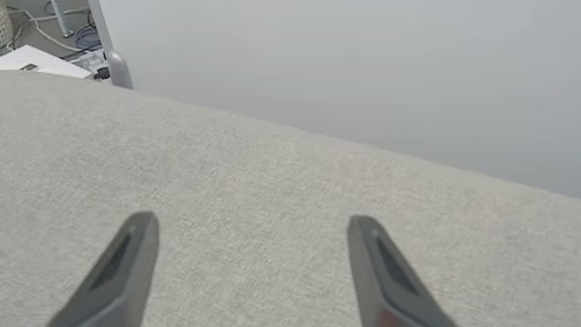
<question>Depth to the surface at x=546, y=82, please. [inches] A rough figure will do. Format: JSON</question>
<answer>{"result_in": 22}</answer>
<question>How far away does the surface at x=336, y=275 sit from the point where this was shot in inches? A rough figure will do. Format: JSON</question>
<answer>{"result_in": 13}</answer>
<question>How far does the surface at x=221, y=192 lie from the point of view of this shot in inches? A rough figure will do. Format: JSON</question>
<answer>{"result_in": 15}</answer>
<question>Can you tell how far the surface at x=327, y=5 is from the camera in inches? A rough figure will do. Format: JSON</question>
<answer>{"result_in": 24}</answer>
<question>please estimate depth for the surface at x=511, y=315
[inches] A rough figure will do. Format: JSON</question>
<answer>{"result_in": 12}</answer>
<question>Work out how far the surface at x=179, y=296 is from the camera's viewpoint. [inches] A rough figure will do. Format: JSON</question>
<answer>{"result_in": 12}</answer>
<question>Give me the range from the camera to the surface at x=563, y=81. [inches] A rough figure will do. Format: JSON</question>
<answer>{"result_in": 21}</answer>
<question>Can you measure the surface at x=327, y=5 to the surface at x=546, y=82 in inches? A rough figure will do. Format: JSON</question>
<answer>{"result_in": 10}</answer>
